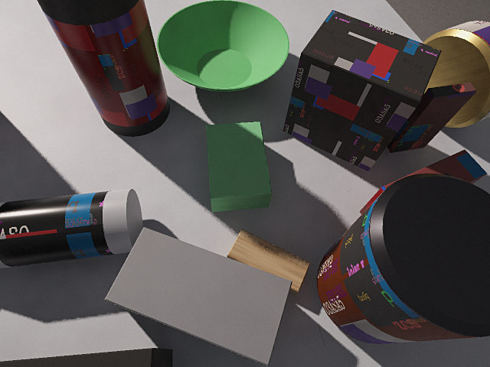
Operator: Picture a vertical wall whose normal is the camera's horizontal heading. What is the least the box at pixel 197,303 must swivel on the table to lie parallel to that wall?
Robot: 20°
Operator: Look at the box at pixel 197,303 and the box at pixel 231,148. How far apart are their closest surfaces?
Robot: 4.0 cm
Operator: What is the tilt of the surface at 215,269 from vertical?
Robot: 90°
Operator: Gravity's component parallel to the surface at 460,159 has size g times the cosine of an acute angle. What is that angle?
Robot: 90°
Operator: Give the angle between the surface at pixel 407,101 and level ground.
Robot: 89°
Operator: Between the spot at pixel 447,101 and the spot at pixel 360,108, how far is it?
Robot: 6.6 cm
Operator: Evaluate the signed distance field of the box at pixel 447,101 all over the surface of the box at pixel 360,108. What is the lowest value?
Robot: 0.5 cm
